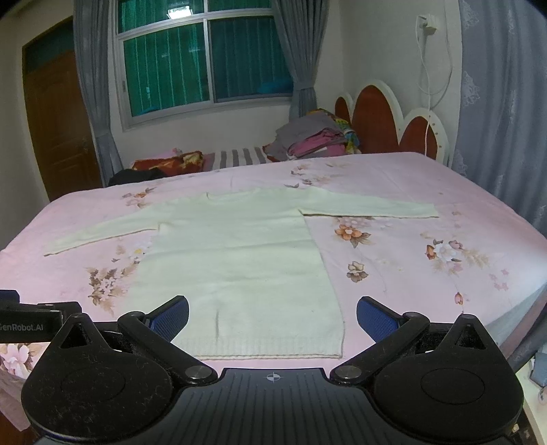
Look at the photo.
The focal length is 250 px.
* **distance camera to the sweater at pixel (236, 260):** 46.4 cm
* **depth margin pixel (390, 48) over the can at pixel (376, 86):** no can in this image
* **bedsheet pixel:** (427, 291)
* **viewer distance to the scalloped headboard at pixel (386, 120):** 131.6 cm
